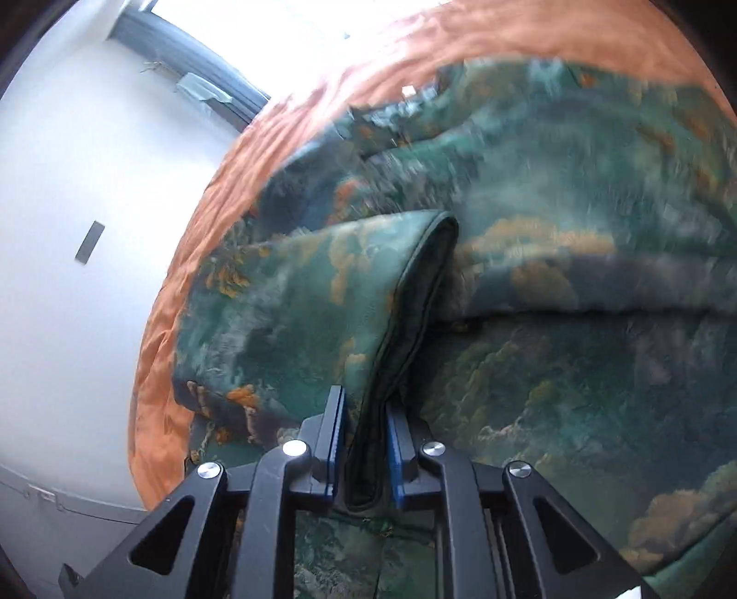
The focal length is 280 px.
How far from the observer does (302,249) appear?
0.157 m

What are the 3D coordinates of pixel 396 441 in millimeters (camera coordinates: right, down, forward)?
(11, 38, 82)

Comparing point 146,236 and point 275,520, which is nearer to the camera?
point 275,520

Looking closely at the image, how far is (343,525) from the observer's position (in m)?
0.107

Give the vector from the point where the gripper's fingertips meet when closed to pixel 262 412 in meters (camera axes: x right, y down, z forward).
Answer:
(-0.055, 0.014, 0.010)

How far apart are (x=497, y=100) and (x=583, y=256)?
0.167 metres

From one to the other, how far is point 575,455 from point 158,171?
2.212 metres

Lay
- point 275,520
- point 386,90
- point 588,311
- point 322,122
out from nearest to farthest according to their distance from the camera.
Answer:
point 275,520
point 588,311
point 386,90
point 322,122

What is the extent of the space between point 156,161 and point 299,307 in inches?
83.27

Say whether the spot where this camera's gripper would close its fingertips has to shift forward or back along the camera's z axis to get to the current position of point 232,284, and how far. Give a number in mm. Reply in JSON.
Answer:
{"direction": "forward", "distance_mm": 64}

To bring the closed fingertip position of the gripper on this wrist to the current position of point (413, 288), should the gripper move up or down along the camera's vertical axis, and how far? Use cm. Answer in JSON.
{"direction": "up", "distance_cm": 4.8}

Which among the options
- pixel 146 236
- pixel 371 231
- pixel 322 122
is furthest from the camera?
pixel 146 236

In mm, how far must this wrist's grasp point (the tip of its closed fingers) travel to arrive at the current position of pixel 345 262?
63

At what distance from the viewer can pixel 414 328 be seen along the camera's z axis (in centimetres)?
11.2

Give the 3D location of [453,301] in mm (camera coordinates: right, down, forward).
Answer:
(38, -7, 115)

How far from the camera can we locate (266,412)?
0.138 m

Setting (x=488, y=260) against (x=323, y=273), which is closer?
(x=488, y=260)

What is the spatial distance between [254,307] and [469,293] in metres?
0.126

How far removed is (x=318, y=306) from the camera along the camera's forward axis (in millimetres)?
135

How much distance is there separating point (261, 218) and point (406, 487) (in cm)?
29.5

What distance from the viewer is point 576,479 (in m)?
0.064

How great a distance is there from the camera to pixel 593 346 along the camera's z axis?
0.080 metres

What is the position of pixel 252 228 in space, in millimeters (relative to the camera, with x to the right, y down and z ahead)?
(-122, -100, 288)

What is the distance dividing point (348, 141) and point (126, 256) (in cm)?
168.1

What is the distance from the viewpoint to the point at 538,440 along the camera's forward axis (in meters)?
0.080

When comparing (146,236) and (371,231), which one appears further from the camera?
(146,236)

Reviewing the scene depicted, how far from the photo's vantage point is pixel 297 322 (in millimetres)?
143
